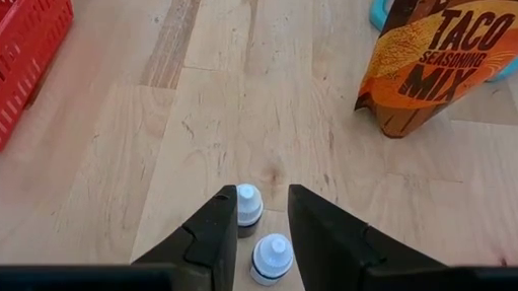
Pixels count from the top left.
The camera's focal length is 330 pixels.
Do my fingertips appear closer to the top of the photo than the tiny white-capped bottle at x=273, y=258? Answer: yes
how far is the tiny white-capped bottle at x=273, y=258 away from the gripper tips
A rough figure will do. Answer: 4 cm
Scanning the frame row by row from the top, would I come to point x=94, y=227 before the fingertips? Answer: no
